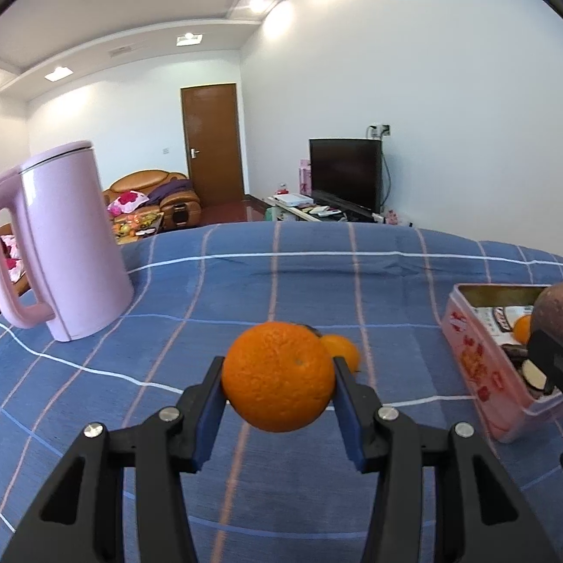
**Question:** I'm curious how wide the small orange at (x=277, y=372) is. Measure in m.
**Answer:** Approximately 0.042 meters.

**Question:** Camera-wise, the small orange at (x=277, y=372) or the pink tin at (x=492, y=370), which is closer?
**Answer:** The small orange.

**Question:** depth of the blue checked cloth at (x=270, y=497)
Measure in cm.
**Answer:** Approximately 12.0 centimeters.

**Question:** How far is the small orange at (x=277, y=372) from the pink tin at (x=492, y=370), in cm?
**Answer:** Approximately 17.2 centimeters.

